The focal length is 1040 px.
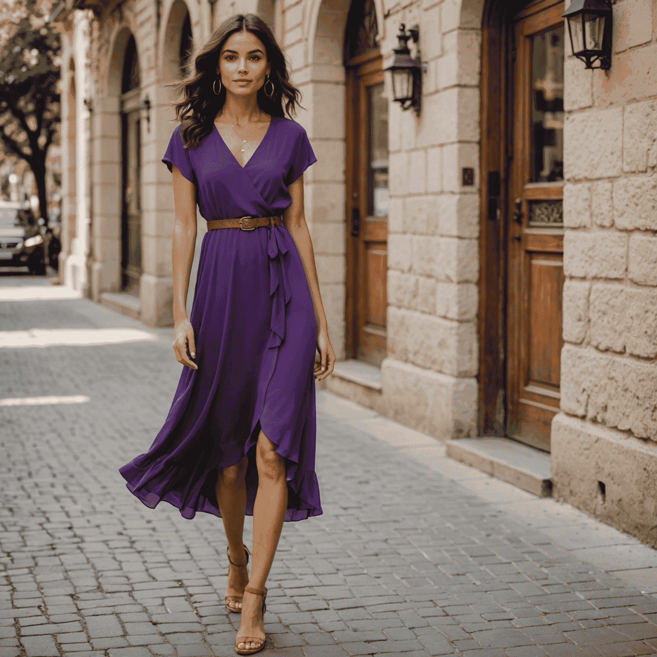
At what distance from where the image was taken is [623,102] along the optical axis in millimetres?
4996

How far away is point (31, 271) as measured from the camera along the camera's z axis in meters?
27.7

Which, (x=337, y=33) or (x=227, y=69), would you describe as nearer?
(x=227, y=69)

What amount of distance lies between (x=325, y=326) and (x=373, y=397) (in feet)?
15.1

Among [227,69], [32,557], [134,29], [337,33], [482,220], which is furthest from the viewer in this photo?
[134,29]

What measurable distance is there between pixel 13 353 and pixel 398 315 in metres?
5.67

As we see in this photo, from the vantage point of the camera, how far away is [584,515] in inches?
210

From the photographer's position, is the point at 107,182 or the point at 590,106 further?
the point at 107,182

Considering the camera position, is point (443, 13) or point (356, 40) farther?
point (356, 40)

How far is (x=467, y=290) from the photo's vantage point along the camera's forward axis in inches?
271

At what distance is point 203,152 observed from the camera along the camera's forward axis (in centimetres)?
362

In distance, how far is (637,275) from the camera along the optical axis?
4887 mm

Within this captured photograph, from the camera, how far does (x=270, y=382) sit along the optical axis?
11.6 ft

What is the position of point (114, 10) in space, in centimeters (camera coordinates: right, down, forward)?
(-375, -558, 1820)

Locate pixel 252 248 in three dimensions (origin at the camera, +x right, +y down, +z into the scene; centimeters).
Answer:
(-27, -28, 361)

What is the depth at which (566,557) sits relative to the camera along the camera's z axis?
15.2 feet

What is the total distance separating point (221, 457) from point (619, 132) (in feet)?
8.62

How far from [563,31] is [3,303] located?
14.3 meters

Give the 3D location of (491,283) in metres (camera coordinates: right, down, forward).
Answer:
(1.08, -0.30, 6.87)

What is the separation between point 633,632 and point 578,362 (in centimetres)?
192

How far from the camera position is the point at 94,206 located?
19.7 meters

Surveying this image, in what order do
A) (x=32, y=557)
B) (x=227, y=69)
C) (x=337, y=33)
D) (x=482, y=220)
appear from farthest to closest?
(x=337, y=33) → (x=482, y=220) → (x=32, y=557) → (x=227, y=69)

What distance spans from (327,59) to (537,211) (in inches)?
144
